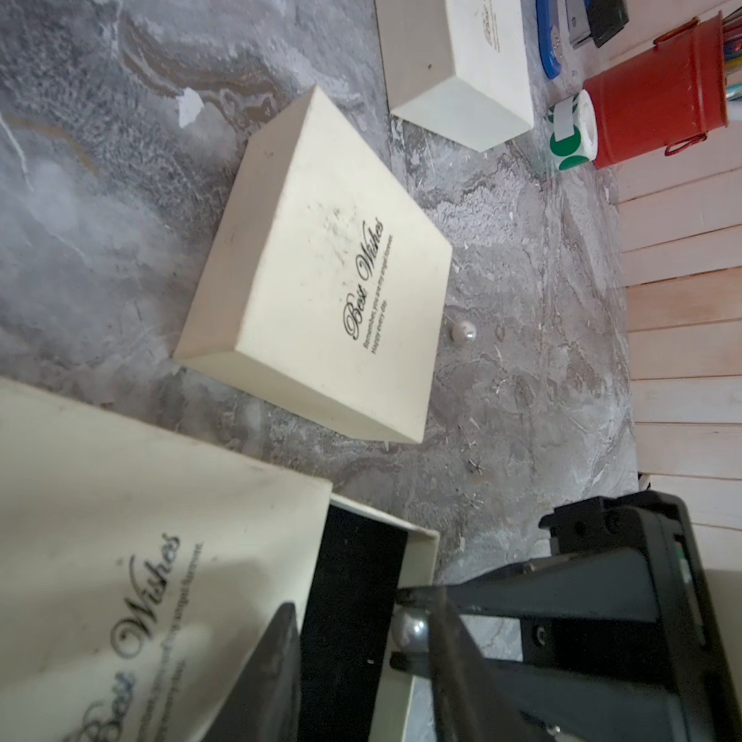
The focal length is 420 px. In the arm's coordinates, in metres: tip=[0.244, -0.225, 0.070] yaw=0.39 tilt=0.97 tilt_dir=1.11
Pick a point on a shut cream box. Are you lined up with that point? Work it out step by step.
Shut cream box: at (328, 277)
Going straight down, the gripper lands at: (308, 592)
Gap right in the picture ≈ 0.004 m
Gap up in the picture ≈ 0.080 m
Picture right, in the arm's axes = (cos(yaw), sin(yaw)) = (cos(0.39), sin(0.39)) = (0.925, 0.380)
Picture up, in the arm's axes = (-sin(yaw), cos(yaw)) = (-0.380, 0.925)
Move = gap right × picture right + gap up × picture up = 0.004 × (0.925, 0.380) + 0.080 × (-0.380, 0.925) = (-0.027, 0.076) m
Target = tip + move = (0.244, -0.225) + (-0.027, 0.076) = (0.217, -0.149) m
Length of the move = √((-0.027)² + 0.076²) = 0.081 m
Lined up (within 0.02 m)? 0.081 ≥ 0.02, so no
